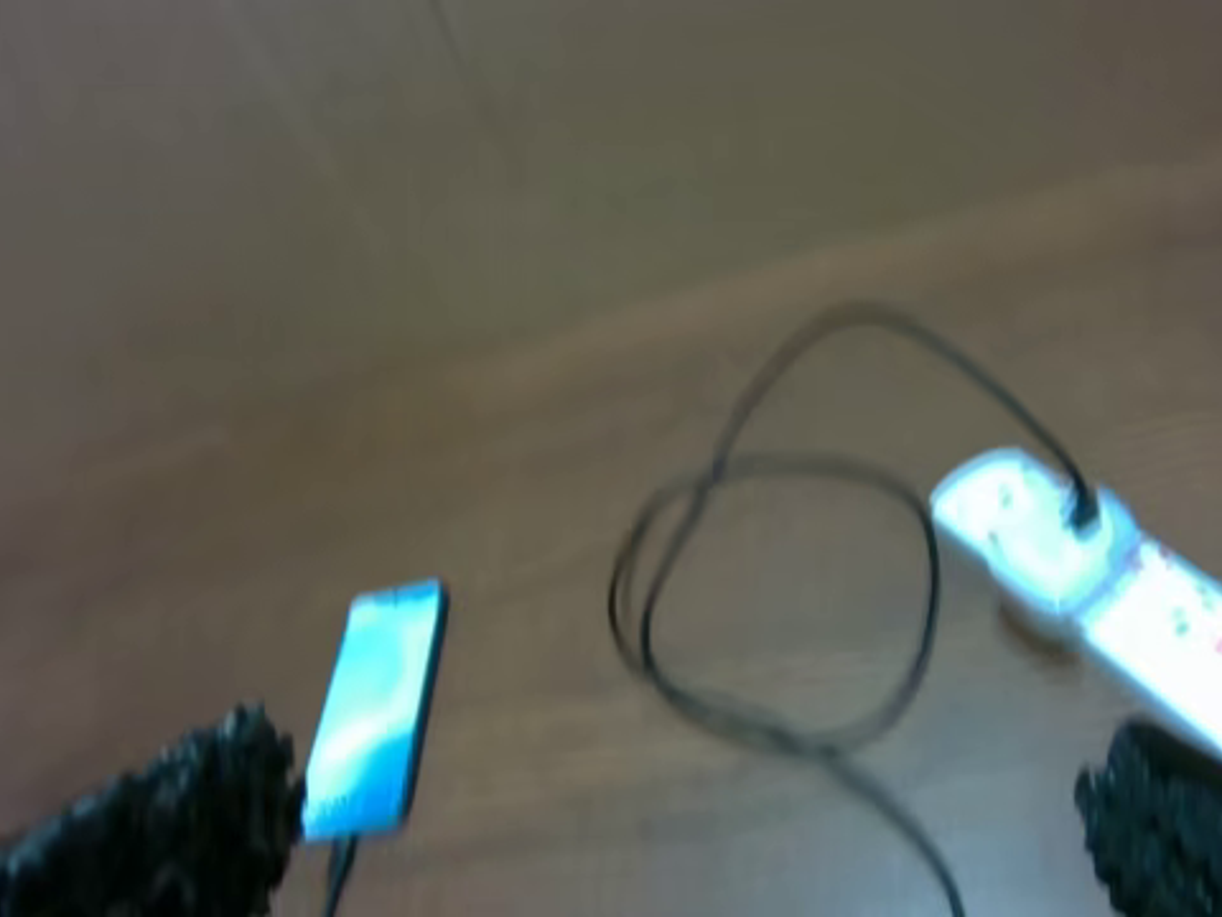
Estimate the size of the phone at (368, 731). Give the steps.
True size ~ 16.2 cm
Opposite edges: (348, 834), (398, 587)
Size in pixels = sqrt((398 - 348)**2 + (834 - 587)**2) = 252 px
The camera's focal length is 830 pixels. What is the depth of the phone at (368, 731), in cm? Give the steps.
Distance = focal length * true size / size in pixels = 830 * 16.2 / 252 = 53.4 cm
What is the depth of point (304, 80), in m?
0.595
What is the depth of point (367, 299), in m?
0.729
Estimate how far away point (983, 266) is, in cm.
62.9
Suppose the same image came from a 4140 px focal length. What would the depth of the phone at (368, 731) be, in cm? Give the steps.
Distance = focal length * true size / size in pixels = 4140 * 16.2 / 252 = 266.1 cm
